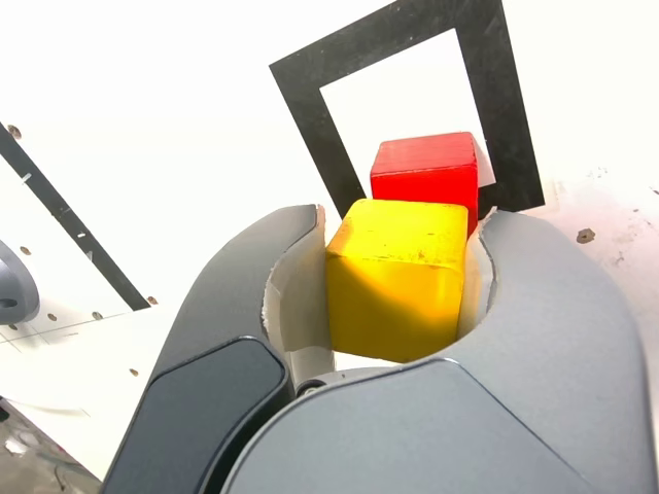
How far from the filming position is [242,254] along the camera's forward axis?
9.5 cm

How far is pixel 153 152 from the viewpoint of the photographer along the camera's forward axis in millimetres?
222

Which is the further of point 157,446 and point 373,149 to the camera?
point 373,149

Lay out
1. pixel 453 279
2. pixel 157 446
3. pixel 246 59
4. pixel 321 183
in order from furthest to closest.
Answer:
pixel 321 183 → pixel 246 59 → pixel 453 279 → pixel 157 446

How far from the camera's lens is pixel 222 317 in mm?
79

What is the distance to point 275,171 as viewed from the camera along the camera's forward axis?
0.21m

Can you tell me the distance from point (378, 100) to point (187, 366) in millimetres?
146

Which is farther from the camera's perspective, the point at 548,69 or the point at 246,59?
the point at 246,59

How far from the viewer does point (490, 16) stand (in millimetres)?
152

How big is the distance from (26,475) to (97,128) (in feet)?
11.34

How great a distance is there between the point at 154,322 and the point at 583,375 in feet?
0.99

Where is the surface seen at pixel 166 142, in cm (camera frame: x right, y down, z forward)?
(-8.7, -5.7, 21.7)

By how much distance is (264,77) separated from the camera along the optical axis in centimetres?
18.5

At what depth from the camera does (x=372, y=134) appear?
0.19m

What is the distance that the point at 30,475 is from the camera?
104.31 inches

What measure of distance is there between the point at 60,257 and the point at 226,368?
0.29 meters

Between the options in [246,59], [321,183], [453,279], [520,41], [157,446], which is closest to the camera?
[157,446]

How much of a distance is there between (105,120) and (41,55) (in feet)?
0.14

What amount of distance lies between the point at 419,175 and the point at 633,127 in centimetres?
9.3

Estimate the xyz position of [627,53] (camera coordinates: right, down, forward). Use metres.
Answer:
(0.112, -0.072, 0.148)

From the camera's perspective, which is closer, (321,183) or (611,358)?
(611,358)

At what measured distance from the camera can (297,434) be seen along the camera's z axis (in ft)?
0.18

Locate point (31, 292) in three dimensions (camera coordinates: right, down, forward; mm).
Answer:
(-236, 36, 318)
